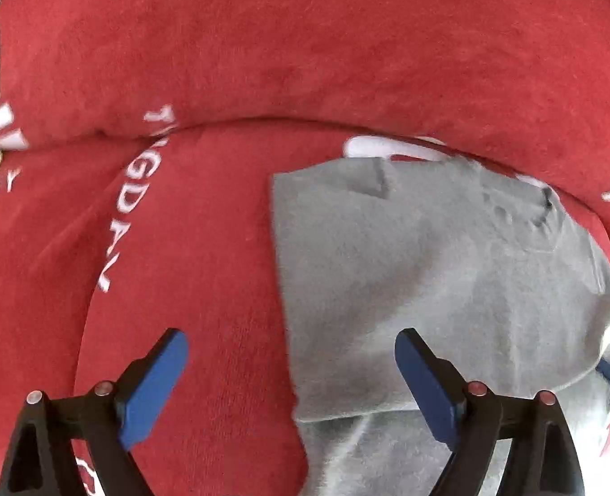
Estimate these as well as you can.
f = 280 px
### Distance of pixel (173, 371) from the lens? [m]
0.092

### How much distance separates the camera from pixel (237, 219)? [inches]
7.3

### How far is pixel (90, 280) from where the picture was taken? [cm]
16.8

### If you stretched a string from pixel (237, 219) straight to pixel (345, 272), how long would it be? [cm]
8.1

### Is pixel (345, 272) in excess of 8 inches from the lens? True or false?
false

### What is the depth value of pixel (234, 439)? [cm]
12.5

